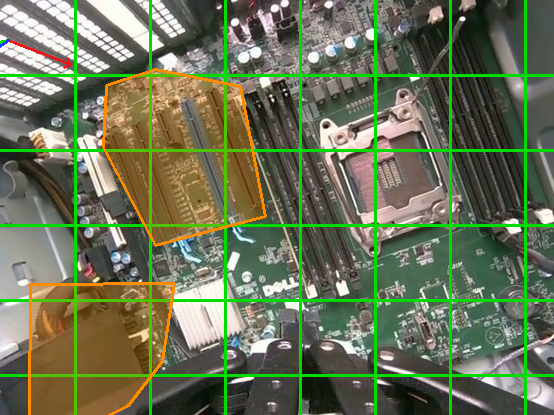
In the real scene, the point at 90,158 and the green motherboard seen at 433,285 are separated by 266 mm, point to point.
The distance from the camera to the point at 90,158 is 251 mm.
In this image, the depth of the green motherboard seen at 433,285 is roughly 240 mm.
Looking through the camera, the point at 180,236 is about 248 mm away.
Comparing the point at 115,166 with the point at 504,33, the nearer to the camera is the point at 504,33.
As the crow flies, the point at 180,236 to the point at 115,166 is 78 mm.
